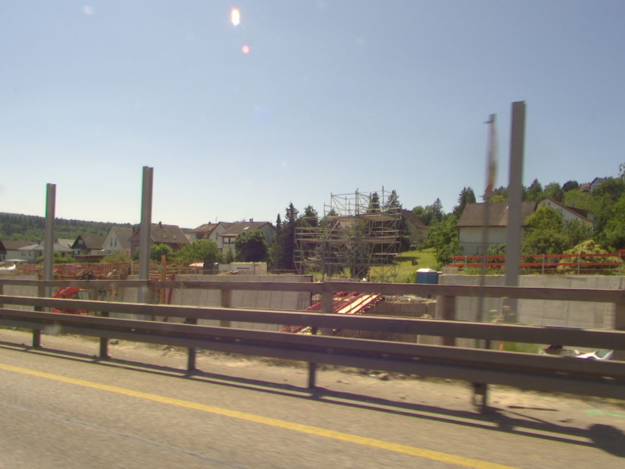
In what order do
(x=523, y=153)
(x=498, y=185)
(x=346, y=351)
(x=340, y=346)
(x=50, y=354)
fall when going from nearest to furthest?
(x=498, y=185) < (x=50, y=354) < (x=523, y=153) < (x=346, y=351) < (x=340, y=346)

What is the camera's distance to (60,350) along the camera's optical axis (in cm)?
822

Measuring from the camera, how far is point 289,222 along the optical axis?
67454 mm

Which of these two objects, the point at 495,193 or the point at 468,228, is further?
the point at 468,228

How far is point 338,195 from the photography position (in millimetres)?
43359

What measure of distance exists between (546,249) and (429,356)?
3898cm

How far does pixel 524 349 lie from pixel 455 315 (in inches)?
45.7

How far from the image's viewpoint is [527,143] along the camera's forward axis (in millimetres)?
9123

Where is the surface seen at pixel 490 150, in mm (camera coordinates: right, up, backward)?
(1837, 827, -5050)

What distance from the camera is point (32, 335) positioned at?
32.1 ft

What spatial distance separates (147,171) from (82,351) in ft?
23.2

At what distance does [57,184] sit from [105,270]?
95.5 ft

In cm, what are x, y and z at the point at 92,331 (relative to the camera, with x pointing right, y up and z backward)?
(-351, -148, -734)

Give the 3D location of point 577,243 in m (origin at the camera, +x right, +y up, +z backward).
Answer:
(32.57, -1.11, -60.15)

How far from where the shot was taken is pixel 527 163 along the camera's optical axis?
9180mm

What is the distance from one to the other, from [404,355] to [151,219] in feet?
68.5

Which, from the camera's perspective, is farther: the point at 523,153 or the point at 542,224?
the point at 542,224

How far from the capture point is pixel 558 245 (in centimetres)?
5715

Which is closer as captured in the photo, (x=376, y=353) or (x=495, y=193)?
(x=495, y=193)

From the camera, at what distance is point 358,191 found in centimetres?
4207

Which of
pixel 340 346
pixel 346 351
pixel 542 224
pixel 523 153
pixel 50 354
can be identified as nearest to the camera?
pixel 50 354

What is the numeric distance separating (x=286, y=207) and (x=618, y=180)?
49109 millimetres

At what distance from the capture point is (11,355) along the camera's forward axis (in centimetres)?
765
